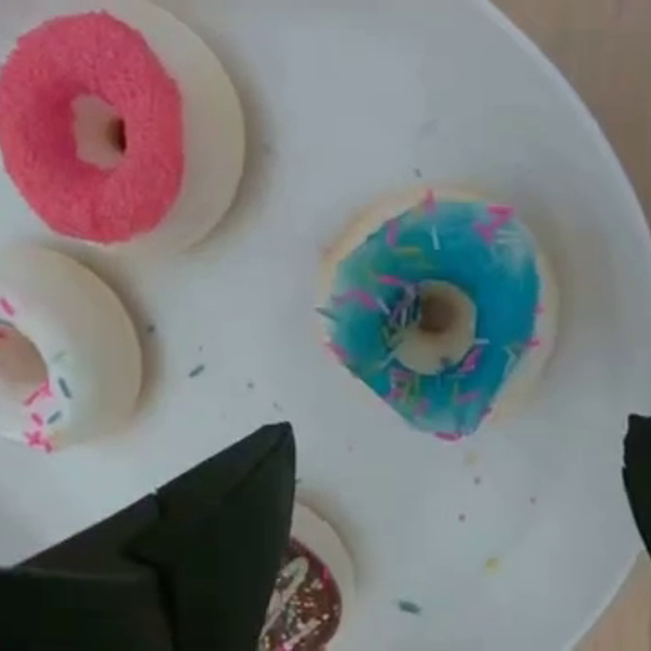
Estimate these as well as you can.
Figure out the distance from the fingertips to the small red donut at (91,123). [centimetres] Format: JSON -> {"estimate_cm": 9.5}
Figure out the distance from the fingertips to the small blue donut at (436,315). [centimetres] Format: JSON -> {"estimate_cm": 2.4}
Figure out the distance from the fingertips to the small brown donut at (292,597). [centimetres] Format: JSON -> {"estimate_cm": 7.2}
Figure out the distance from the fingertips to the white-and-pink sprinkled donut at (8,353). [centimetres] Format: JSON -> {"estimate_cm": 11.0}
